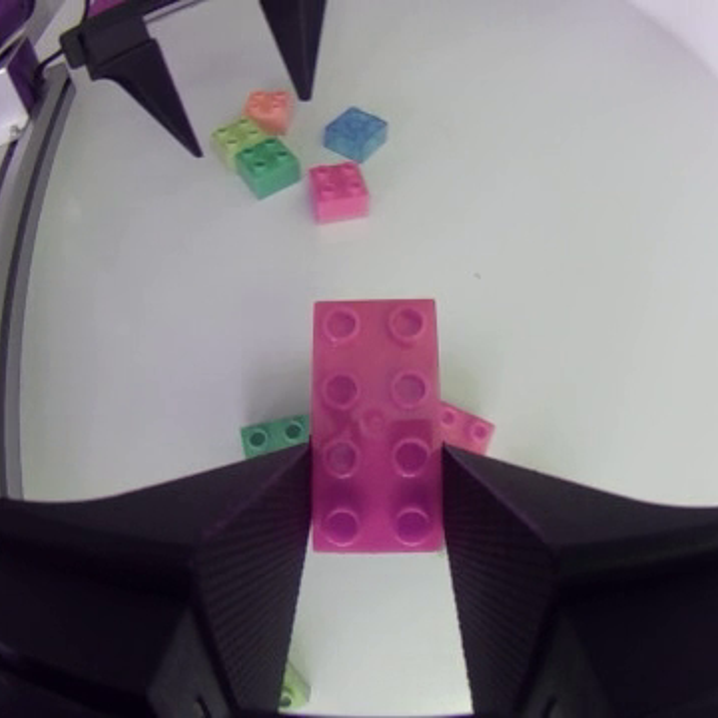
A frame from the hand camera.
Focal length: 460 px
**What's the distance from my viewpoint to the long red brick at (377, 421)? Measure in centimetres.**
10.5 centimetres, roughly.

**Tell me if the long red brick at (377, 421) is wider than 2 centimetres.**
Yep

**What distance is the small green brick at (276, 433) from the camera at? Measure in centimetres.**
Somewhere near 19.1 centimetres.

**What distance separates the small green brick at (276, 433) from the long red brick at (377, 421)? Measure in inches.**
The distance is about 3.9 inches.

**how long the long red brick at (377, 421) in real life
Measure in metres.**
Estimated 0.061 metres.

